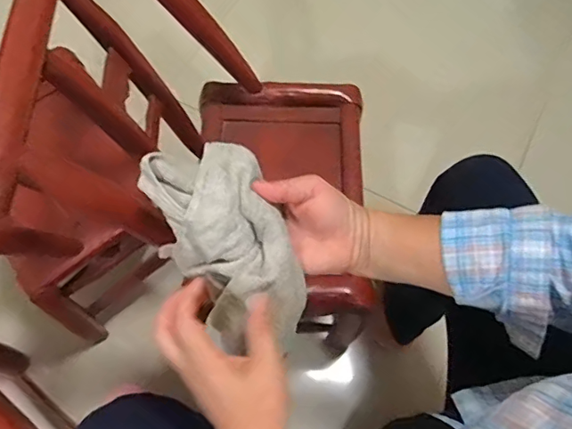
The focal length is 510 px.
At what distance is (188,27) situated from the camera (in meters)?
0.682

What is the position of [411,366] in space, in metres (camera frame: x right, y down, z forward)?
(0.222, 0.269, 0.906)

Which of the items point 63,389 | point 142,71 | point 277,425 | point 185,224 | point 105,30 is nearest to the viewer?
point 277,425

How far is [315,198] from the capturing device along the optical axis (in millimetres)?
436

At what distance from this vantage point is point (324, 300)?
0.695 m

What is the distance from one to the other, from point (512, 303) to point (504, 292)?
11 millimetres

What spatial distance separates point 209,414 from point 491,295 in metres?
0.240

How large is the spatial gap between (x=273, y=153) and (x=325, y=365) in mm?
392

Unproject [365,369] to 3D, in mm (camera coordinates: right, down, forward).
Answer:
(141, 275, 905)

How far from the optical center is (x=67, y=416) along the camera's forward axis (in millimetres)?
862

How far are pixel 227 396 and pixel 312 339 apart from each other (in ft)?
1.978

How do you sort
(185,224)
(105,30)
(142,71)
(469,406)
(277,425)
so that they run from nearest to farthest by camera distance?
(277,425)
(185,224)
(469,406)
(105,30)
(142,71)

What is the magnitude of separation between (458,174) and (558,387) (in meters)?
0.372

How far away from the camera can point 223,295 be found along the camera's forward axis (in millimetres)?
449

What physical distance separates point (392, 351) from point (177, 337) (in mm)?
608

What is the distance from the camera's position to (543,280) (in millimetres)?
388

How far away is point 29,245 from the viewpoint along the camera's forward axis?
60.6cm

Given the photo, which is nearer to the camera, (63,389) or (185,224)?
(185,224)

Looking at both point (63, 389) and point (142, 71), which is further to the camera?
point (63, 389)

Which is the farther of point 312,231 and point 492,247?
point 312,231

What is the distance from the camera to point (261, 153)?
32.85 inches

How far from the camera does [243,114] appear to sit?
81.5 cm

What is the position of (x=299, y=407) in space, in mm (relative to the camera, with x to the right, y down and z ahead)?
(24, 331, 877)
